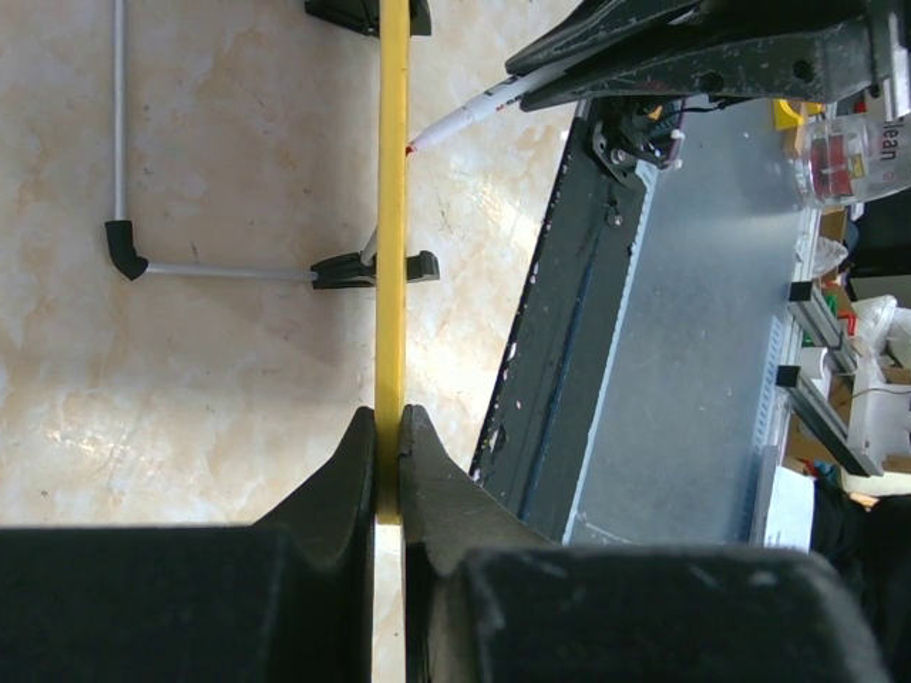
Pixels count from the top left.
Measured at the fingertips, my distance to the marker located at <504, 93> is 17.0 centimeters.
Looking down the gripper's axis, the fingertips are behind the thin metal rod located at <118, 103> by 16.7 centimeters.
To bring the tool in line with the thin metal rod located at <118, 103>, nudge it left.
